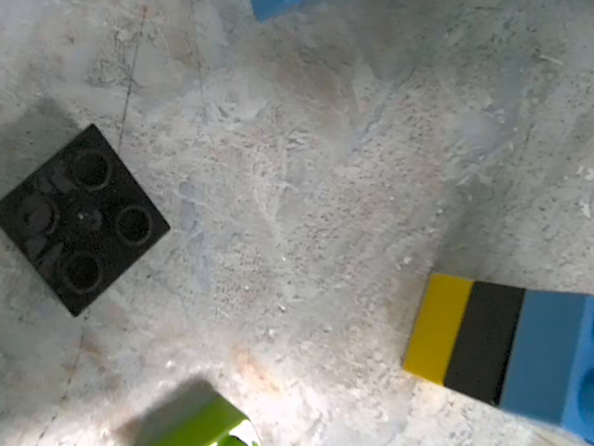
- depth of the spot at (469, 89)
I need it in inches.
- Roughly 8.8 in from the viewpoint.
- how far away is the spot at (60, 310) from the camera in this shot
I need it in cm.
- About 16.0 cm from the camera.
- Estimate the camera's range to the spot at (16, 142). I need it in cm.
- Somewhere near 15.2 cm.
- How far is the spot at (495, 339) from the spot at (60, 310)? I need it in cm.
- Estimated: 12.5 cm.
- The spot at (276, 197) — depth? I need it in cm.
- 18.9 cm or so.
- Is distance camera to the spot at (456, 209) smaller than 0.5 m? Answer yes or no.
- Yes.
